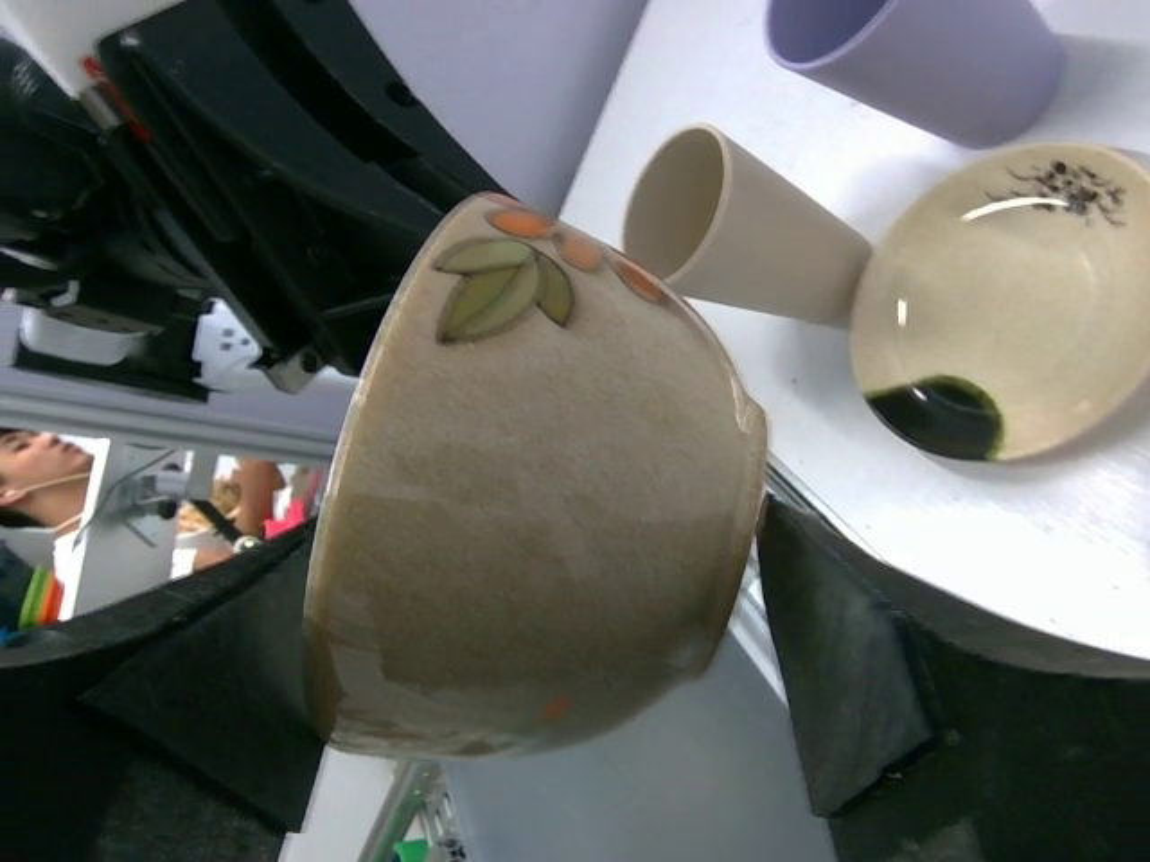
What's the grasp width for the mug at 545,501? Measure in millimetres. roughly 65mm
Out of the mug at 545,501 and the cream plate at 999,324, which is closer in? the mug
